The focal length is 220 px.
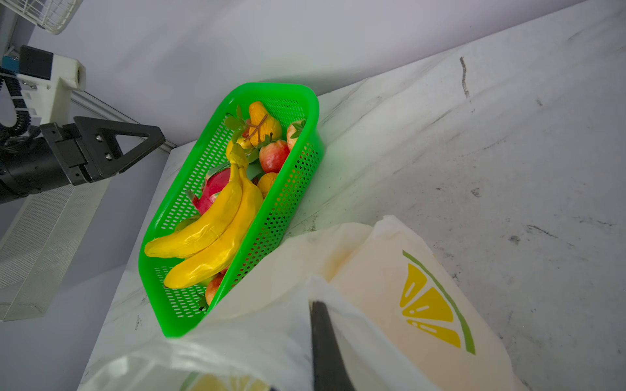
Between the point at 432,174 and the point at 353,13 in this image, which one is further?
the point at 353,13

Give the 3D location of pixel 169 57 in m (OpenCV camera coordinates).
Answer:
(-0.289, -0.255, 0.454)

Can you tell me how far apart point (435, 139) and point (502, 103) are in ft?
0.26

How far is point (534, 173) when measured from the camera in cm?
22.8

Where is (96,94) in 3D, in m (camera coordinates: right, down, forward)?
(-0.583, -0.242, 0.600)

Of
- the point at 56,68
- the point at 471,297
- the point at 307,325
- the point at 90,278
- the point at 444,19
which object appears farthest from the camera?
the point at 90,278

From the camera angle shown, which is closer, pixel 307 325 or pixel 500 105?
pixel 307 325

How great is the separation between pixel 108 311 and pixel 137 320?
200 millimetres

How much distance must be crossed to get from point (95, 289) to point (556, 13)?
104.7 centimetres

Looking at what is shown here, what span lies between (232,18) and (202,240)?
0.34m

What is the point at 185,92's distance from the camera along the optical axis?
53.9 centimetres

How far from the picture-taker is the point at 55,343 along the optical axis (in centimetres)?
52.5

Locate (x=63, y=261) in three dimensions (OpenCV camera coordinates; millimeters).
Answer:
(-526, 146, 468)

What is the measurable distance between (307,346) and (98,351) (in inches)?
30.23

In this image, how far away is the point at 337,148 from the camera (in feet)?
1.23

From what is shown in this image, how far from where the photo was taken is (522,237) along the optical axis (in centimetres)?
21.5

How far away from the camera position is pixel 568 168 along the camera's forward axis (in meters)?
0.22

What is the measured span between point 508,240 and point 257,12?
1.450ft

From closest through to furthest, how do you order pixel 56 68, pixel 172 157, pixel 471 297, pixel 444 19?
pixel 471 297, pixel 56 68, pixel 444 19, pixel 172 157

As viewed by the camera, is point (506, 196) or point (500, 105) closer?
point (506, 196)

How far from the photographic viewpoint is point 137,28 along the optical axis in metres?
0.41

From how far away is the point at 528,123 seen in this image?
24.6cm

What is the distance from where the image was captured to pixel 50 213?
49.5 centimetres
